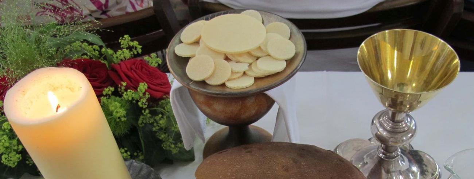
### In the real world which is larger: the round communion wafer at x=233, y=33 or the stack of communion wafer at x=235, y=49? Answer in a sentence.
It'd be the stack of communion wafer.

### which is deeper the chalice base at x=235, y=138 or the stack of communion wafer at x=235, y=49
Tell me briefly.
The chalice base.

